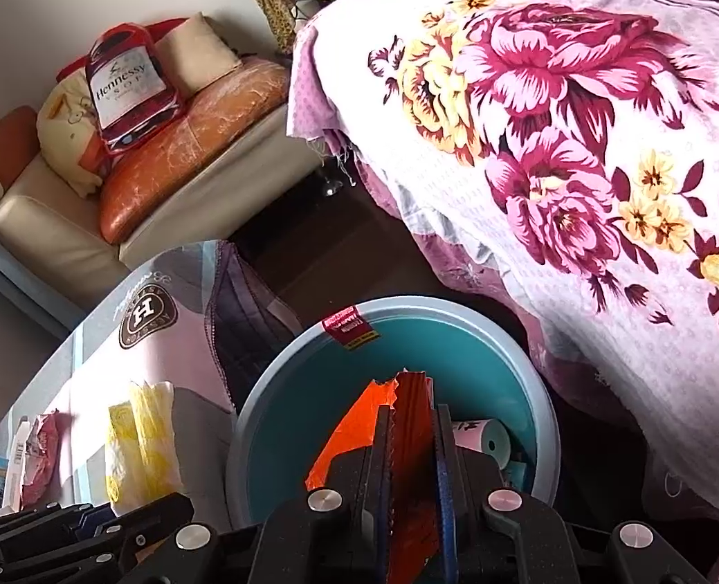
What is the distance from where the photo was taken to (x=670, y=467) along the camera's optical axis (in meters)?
0.226

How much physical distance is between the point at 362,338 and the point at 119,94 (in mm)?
1182

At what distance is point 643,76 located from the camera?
0.165 metres

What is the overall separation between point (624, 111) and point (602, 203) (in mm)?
53

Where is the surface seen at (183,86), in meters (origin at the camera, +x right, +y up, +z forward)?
(-0.571, 0.646, 1.151)

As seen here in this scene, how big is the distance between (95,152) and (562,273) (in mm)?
1337

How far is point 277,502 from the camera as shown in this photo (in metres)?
0.304

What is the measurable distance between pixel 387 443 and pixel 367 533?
3.1 centimetres

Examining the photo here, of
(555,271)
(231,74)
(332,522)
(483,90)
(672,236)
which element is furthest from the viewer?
(231,74)

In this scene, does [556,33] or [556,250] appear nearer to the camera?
[556,33]

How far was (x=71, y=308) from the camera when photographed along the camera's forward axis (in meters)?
0.921

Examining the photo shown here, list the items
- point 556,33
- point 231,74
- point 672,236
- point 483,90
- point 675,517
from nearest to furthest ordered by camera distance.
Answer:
point 672,236 < point 556,33 < point 483,90 < point 675,517 < point 231,74

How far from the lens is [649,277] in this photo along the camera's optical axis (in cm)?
19.3

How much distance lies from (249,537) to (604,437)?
0.488 meters

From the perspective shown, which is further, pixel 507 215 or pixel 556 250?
pixel 507 215

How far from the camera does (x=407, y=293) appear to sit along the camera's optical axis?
0.928 meters

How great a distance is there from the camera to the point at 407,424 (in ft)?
0.380

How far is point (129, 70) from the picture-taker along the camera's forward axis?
1.032 m

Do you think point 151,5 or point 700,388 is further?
point 151,5

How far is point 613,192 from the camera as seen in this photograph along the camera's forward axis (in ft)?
0.625

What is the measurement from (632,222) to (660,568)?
7.45 inches

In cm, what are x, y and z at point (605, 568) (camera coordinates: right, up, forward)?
(4.4, -5.1, 5.6)

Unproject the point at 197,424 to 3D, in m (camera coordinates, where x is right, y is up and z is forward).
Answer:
(-0.126, -0.098, 0.298)
